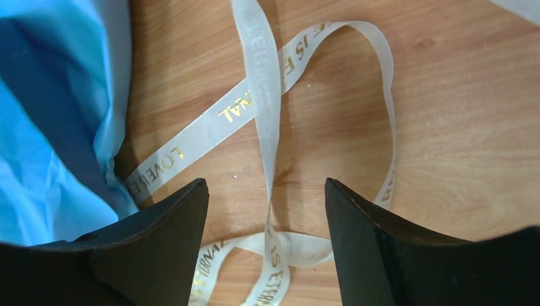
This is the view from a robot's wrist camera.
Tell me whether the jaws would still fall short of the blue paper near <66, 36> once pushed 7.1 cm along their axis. Yes
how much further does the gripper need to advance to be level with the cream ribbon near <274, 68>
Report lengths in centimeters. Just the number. 6.6
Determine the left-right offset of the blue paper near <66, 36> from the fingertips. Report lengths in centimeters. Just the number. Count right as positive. -13.0
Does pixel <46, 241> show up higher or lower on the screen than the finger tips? Lower
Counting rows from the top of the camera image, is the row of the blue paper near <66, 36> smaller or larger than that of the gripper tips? Smaller
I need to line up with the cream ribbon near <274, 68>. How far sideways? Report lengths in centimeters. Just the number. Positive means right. 1.0
